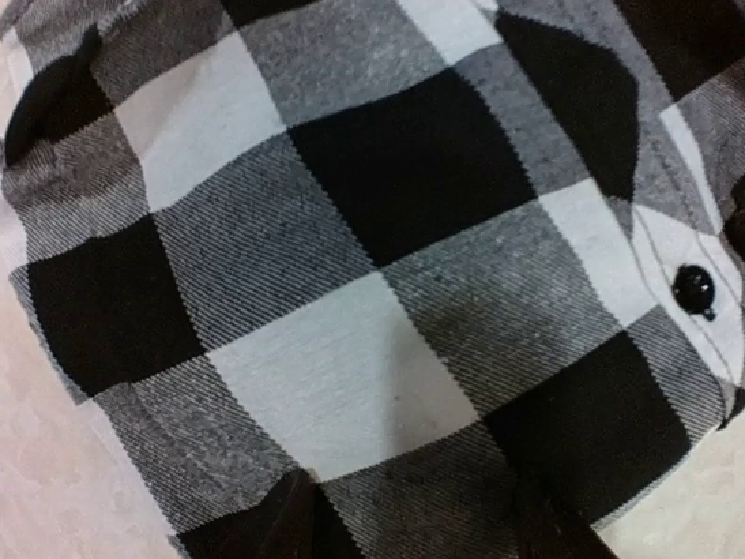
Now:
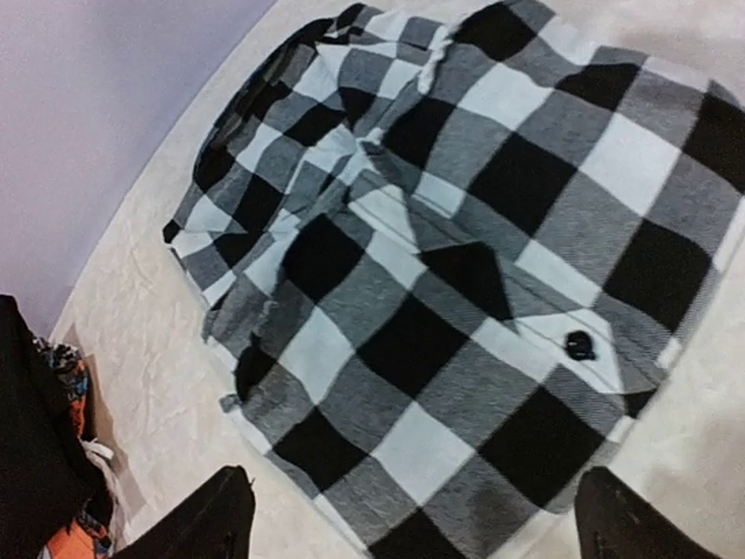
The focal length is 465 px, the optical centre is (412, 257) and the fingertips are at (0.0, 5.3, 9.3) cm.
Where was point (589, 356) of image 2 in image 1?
[705, 313]
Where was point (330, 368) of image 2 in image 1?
[216, 153]
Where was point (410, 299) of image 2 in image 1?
[447, 79]
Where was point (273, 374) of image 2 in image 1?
[92, 132]
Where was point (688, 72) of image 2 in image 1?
out of view
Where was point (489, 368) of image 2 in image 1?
[553, 267]
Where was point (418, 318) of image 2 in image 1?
[451, 120]
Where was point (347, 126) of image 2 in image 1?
out of view
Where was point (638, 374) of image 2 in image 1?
out of view
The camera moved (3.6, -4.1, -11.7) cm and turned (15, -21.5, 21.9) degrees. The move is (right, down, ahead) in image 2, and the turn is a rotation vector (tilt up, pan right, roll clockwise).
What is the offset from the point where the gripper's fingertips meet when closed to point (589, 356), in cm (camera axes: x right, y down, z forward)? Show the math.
Same point in image 1: (705, 313)
Lens distortion: large, but it has little effect on this depth
Without the rotation = (705, 313) rotated by (-15, 21.5, -21.9) degrees = (1095, 276)
Shift in x = 1095 - 589 = 506 px
Pixels from centre = 1095 - 412 = 683 px
Depth = (focal length * move right - pixels from centre * move ahead) / shift = (465 * 3.6 - 683 * (-11.7)) / 506 = (1674 - (-7991.1)) / 506 = 9665.1 / 506 = 19.1 cm
Right of the camera ~ 7.8 cm
Down from the camera ~ 4.3 cm
Offset = (right, down, depth) - fingertips = (7.8, 4.3, 19.1) - (0.0, 5.3, 9.3) = (7.8, -1.0, 9.8) cm
Is that point where the fingertips would close? no
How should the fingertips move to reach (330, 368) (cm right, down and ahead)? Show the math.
Same point in image 1: (216, 153)
Lens distortion: large, but it has little effect on this depth
Without the rotation = (216, 153) rotated by (-15, 21.5, -21.9) degrees = (399, 320)
Shift in x = 399 - 330 = 69 px
Pixels from centre = 399 - 412 = -13 px
Depth = (focal length * move right - pixels from centre * move ahead) / shift = (465 * 3.6 - (-13) * (-11.7)) / 69 = (1674 - 152.1) / 69 = 1521.9 / 69 = 22.1 cm
Right of the camera ~ -4.0 cm
Down from the camera ~ 5.4 cm
Offset = (right, down, depth) - fingertips = (-4.0, 5.4, 22.1) - (0.0, 5.3, 9.3) = (-4.0, 0.1, 12.8) cm
Is that point where the fingertips would close? no
